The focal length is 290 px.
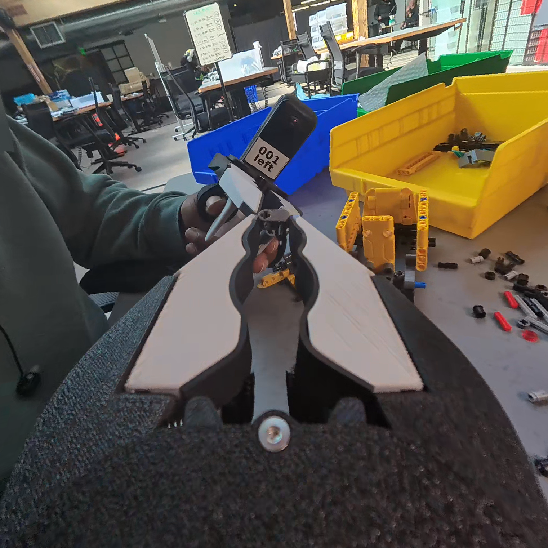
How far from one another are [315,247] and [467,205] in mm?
232

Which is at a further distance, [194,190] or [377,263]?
[194,190]

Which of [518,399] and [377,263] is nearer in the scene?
[518,399]

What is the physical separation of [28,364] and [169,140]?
511.6 centimetres

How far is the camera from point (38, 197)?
0.28 metres

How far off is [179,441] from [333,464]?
0.086ft

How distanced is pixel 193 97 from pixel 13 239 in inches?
151.35

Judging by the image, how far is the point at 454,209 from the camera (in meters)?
0.28

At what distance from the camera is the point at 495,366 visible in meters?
0.20

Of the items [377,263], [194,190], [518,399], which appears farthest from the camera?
[194,190]

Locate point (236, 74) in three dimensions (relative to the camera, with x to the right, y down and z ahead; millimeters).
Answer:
(-330, -1836, 2457)

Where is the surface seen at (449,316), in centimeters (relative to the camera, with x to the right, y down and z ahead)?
(14.4, 3.1, 23.9)

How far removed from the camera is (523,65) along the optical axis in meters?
3.52

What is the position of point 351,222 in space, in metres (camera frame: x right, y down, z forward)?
(0.074, -0.052, 0.268)

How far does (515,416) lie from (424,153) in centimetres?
42.3

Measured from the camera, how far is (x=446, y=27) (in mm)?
2440

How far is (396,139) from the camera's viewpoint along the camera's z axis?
1.431 ft

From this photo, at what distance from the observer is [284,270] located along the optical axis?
31.5 centimetres

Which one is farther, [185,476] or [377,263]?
[377,263]

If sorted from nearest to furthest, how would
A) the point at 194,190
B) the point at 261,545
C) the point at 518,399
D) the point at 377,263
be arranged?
the point at 261,545 → the point at 518,399 → the point at 377,263 → the point at 194,190

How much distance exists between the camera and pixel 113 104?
3.96 meters

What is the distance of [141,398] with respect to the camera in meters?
0.06

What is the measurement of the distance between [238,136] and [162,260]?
1.188 feet
